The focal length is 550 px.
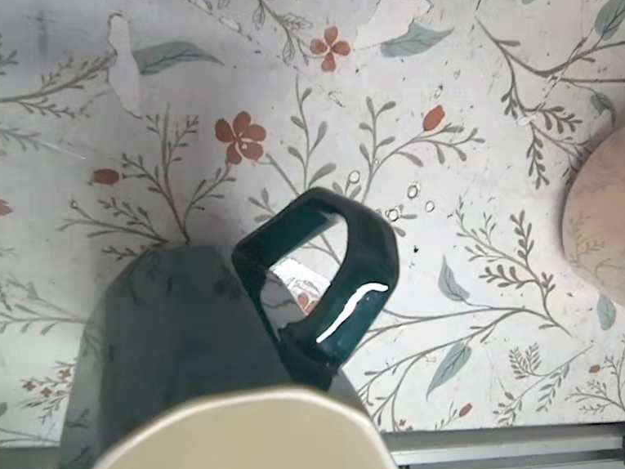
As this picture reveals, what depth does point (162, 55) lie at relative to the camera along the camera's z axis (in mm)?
187

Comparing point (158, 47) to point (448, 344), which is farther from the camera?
point (448, 344)

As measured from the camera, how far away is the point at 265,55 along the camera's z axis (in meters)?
0.20

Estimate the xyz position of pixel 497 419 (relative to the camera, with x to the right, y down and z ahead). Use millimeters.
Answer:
(102, 96, 299)

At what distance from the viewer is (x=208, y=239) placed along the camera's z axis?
21.5 centimetres

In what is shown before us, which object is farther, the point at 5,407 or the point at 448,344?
the point at 448,344

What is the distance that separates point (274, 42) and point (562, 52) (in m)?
0.12

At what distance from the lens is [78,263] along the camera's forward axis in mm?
205

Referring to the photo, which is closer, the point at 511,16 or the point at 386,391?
the point at 511,16

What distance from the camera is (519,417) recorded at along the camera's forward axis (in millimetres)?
304

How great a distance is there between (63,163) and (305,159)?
86mm

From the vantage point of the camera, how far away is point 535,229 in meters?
0.26

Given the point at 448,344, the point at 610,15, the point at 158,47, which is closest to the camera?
the point at 158,47

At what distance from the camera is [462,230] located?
24.7 cm

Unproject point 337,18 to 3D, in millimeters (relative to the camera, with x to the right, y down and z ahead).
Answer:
(9, -73, 199)

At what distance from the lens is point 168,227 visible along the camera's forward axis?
0.686 ft

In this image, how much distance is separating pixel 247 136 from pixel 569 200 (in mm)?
151

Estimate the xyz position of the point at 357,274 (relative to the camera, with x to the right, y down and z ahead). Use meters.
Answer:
(0.010, 0.009, 0.128)

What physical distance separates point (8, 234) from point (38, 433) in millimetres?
81

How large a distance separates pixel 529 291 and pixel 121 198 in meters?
0.20

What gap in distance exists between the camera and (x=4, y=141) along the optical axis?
184 millimetres

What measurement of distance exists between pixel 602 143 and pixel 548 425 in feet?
0.53

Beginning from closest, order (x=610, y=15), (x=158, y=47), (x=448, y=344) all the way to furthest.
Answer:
1. (x=158, y=47)
2. (x=610, y=15)
3. (x=448, y=344)
